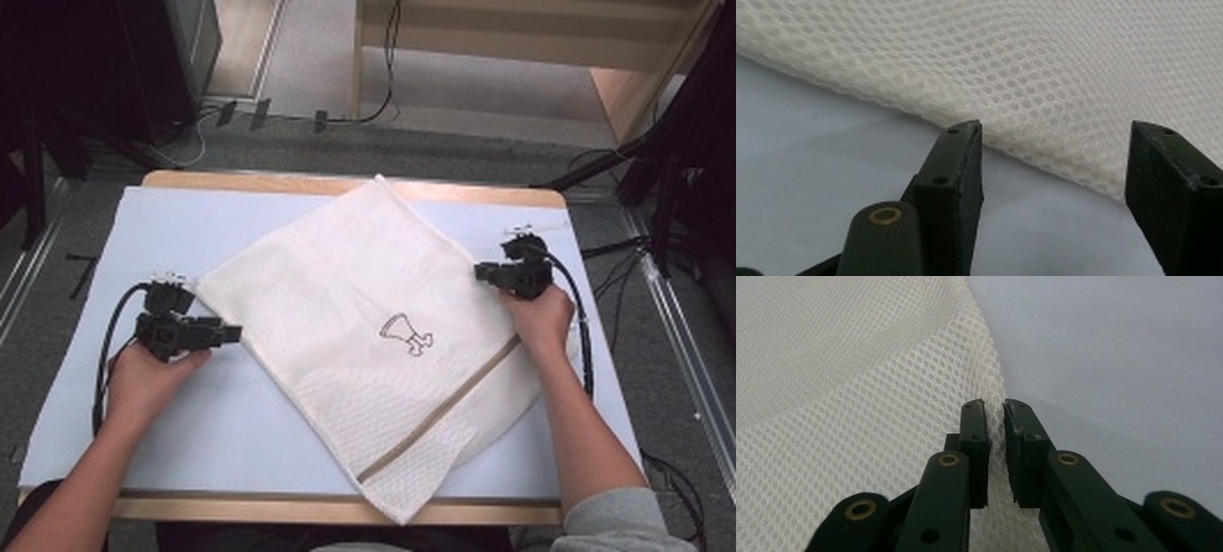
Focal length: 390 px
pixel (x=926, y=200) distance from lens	7.4 centimetres.
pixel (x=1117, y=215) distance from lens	13.1 centimetres.
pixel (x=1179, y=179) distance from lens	7.2 centimetres.
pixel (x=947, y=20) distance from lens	13.4 centimetres.
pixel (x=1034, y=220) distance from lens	12.7 centimetres.
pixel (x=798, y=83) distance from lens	12.4 centimetres.
